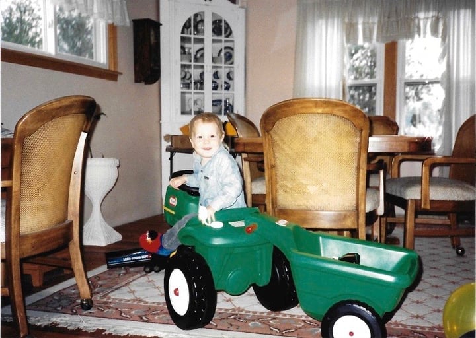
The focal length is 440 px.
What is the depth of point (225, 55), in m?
5.156
